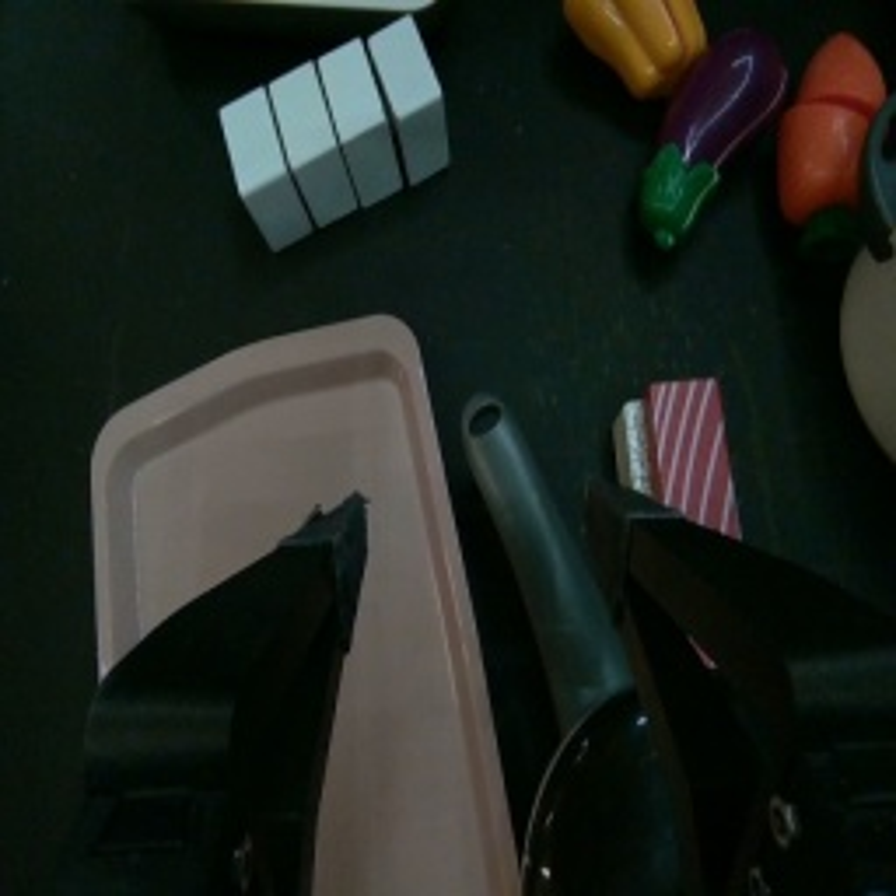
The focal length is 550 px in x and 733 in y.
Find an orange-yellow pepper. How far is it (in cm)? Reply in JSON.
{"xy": [635, 33], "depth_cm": 23.7}
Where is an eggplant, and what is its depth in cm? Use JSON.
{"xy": [712, 106], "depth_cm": 22.4}
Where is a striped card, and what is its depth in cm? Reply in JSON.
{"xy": [698, 439], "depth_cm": 19.9}
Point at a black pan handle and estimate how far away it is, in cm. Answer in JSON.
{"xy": [530, 526], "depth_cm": 19.2}
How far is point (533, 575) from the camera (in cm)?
19.0
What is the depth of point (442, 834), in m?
0.204
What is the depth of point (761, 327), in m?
0.236
